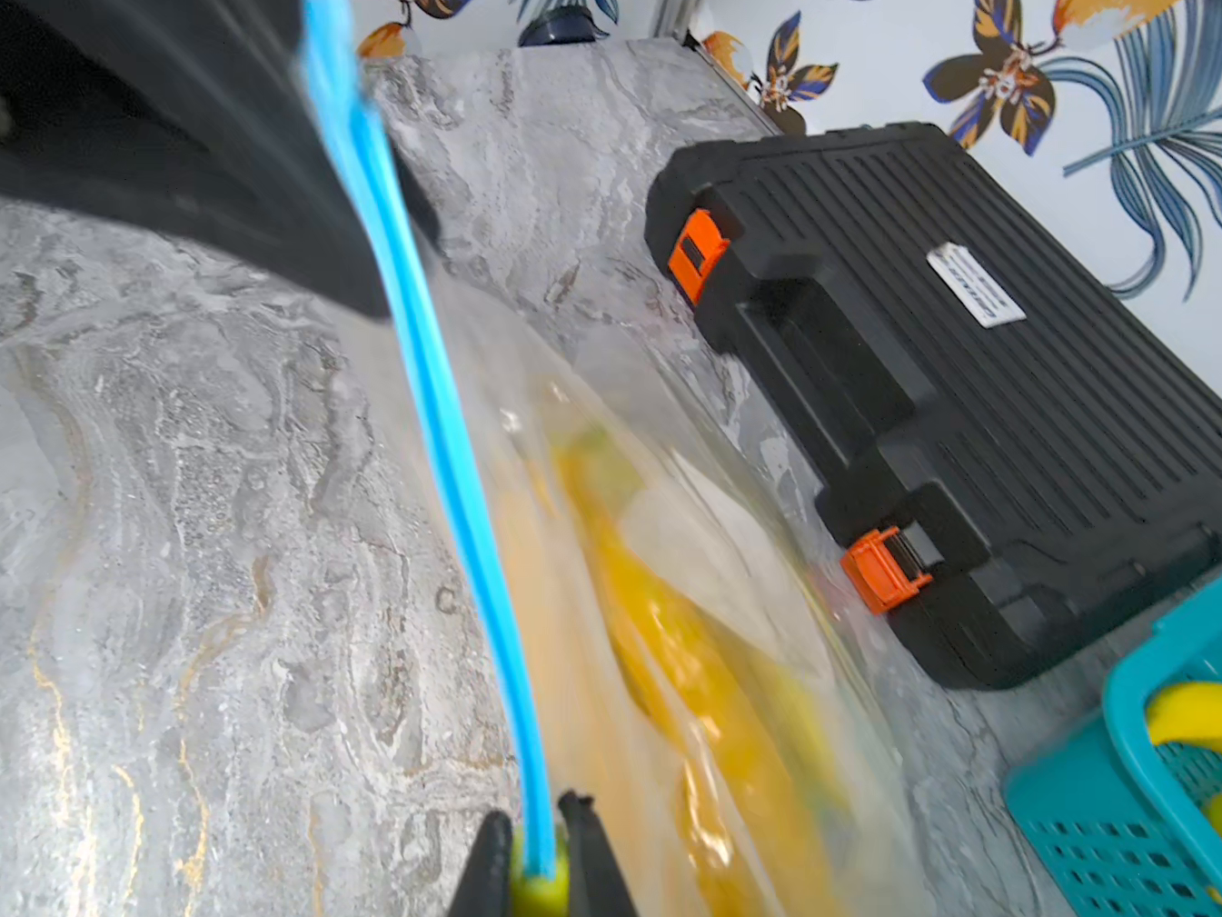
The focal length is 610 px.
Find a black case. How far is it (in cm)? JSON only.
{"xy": [1036, 437], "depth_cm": 34.5}
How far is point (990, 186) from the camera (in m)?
0.47
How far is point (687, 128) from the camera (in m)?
0.58
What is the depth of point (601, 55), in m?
0.62
